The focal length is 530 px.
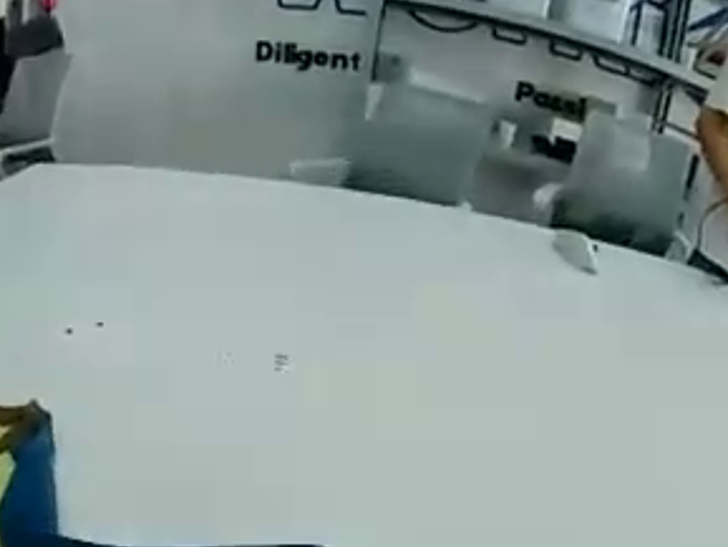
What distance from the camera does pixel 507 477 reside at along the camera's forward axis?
403 mm

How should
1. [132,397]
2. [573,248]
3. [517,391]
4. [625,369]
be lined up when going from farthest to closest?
[573,248] > [625,369] > [517,391] > [132,397]

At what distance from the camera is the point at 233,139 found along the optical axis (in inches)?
103.42

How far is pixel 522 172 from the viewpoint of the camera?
1985mm

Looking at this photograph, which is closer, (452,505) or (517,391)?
(452,505)

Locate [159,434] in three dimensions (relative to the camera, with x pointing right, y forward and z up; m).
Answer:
(-0.162, 0.386, -0.126)

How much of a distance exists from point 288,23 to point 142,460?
97.29 inches

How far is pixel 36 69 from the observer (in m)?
1.835

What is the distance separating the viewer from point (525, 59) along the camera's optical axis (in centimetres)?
242.7

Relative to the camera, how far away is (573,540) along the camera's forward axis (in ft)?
1.140

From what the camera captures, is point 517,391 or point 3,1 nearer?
point 517,391

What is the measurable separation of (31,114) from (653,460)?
2302 mm

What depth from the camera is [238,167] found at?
8.792 feet

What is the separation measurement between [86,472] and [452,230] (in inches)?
28.24

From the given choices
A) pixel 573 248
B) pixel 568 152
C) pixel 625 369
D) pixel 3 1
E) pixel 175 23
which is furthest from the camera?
pixel 3 1

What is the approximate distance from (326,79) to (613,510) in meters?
2.466

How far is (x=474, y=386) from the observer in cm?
51.0

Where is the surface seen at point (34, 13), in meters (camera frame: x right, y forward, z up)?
(-1.534, 1.987, 1.327)

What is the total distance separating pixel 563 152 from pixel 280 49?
1.409 m

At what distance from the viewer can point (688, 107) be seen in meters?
2.366

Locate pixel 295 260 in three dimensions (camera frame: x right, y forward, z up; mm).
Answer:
(-90, 709, 17)

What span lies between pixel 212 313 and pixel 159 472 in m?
0.231

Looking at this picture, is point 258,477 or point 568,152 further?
point 568,152
